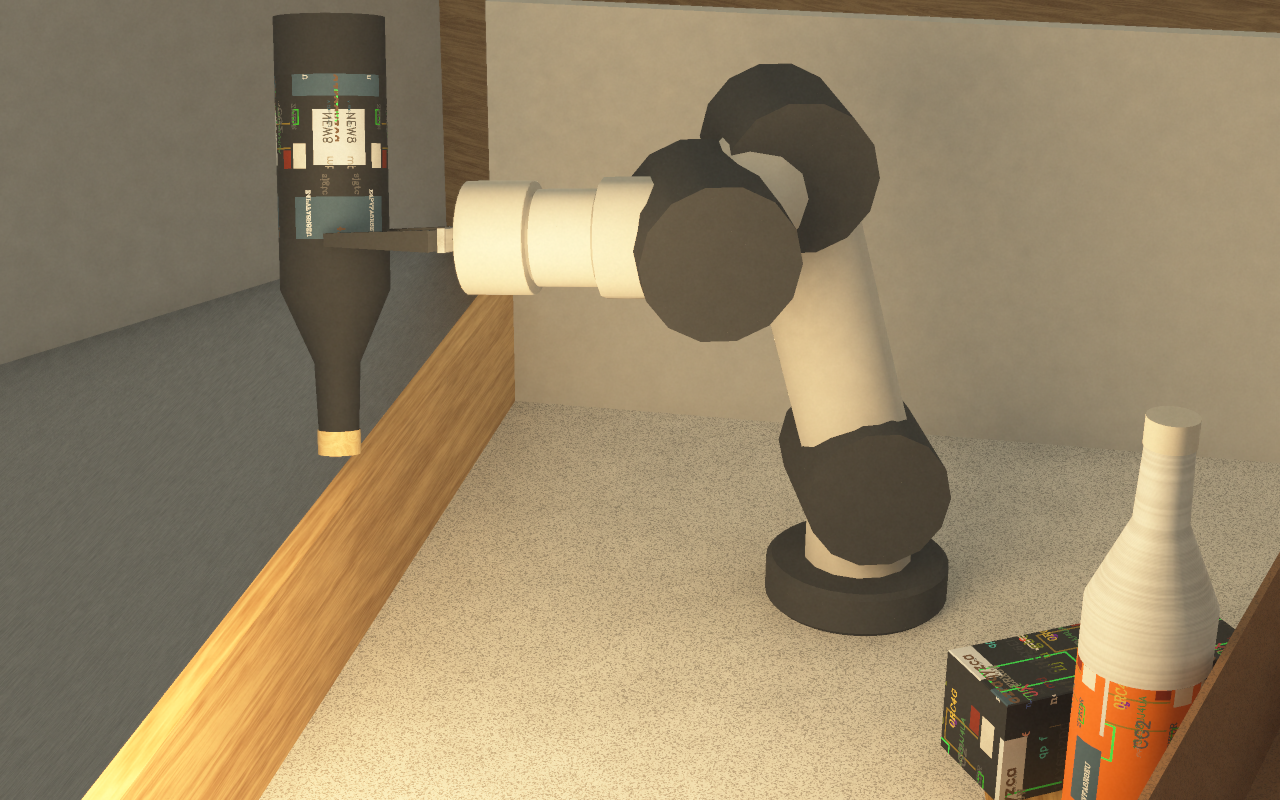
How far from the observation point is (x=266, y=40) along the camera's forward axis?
4688 millimetres

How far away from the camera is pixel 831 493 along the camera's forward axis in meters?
1.432

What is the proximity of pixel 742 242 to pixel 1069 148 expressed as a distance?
530 mm

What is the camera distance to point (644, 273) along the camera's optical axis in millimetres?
1268

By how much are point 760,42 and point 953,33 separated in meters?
0.164

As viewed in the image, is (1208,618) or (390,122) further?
(390,122)

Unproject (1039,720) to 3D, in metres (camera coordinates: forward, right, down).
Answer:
(1.257, 0.252, 0.202)

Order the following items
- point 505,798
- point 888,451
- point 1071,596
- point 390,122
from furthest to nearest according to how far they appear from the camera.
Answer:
point 390,122 > point 1071,596 > point 888,451 > point 505,798

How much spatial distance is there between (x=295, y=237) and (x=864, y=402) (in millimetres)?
418

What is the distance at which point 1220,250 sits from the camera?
1.699m

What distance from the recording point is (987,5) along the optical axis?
156.85 inches

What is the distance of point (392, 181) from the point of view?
5108 millimetres

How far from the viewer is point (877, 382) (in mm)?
1428

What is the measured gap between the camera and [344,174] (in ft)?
4.386

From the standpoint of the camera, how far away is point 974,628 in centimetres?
148.5

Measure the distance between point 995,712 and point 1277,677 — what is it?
19.6 cm

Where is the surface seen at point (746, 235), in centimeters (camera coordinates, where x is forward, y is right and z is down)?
(126.6, 6.8, -10.5)

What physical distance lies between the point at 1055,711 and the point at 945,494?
0.228 m

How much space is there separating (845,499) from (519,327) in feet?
1.671

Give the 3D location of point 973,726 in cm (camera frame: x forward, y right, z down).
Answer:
(128.8, 21.6, 21.1)

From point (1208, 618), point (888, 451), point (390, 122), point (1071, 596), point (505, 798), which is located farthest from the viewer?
point (390, 122)

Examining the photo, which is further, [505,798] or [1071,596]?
[1071,596]

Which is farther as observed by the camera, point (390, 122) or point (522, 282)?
point (390, 122)
